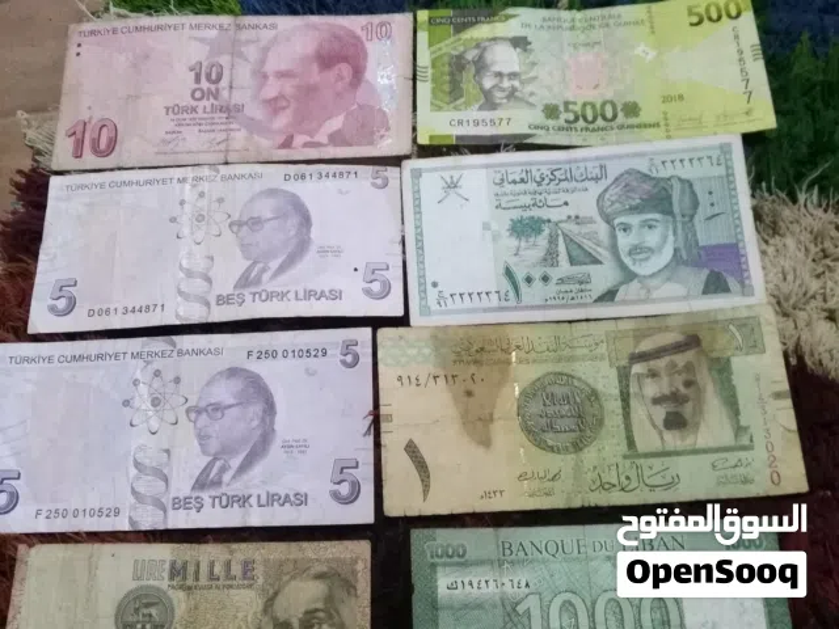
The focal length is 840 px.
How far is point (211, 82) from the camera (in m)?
0.321
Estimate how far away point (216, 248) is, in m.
0.298
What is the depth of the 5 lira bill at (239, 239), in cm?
30.0
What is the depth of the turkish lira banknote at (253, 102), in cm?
32.2
